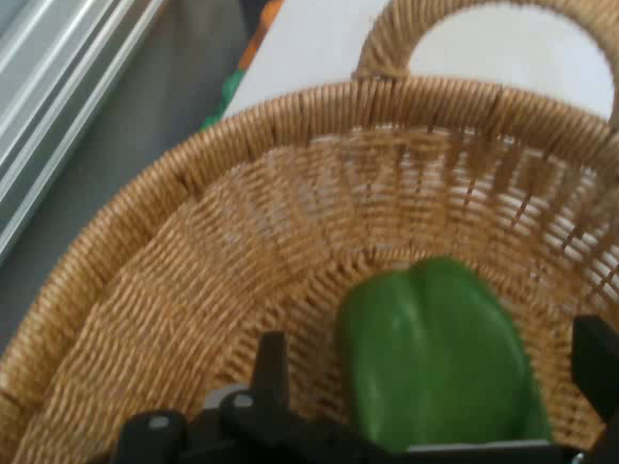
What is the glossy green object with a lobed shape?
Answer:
A green bell pepper
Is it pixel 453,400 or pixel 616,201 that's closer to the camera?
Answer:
Pixel 453,400.
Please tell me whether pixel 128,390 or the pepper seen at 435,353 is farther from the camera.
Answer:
Pixel 128,390 is farther.
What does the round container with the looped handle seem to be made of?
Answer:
Woven wicker or a similar fibre
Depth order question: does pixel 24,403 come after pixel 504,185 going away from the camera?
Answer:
no
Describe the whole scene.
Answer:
A round, woven basket with a looped handle holds a green bell pepper, and dark gripper parts reach in from the bottom and right edges. Behind the basket are a white surface, a grey area and pale metallic-looking rails at the upper left. A few blurry bits of orange and green are visible near the top.
